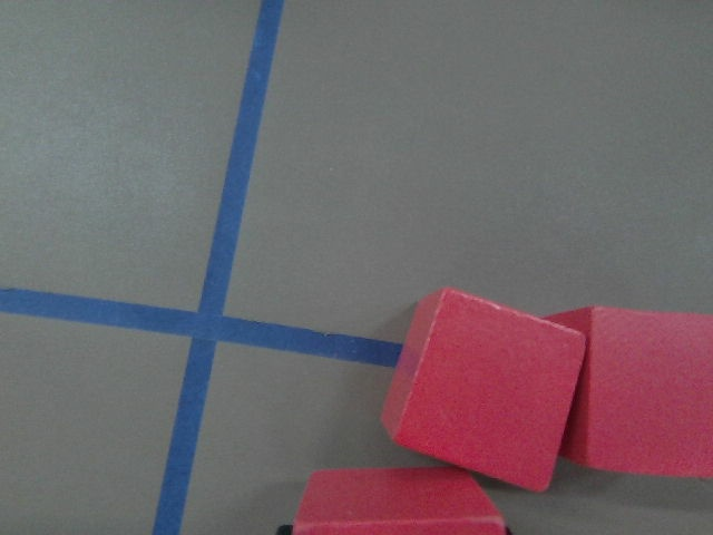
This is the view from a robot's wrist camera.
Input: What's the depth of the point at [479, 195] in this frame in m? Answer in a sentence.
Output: The photo places the point at [479, 195] at a depth of 0.222 metres.
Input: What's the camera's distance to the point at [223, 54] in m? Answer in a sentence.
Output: Looking through the camera, the point at [223, 54] is about 0.227 metres away.
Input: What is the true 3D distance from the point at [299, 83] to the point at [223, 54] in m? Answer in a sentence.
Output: The distance separating the point at [299, 83] and the point at [223, 54] is roughly 0.036 metres.
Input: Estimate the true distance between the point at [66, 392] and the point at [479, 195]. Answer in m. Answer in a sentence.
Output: The vector from the point at [66, 392] to the point at [479, 195] has a length of 0.185 metres.
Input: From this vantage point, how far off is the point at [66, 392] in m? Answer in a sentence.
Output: The estimated depth of the point at [66, 392] from the camera is 0.201 metres.
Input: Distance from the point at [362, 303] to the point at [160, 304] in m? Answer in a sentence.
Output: In the real scene, the point at [160, 304] and the point at [362, 303] are separated by 0.081 metres, point to point.
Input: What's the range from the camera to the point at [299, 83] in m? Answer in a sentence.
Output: The distance between the camera and the point at [299, 83] comes out to 0.226 metres.
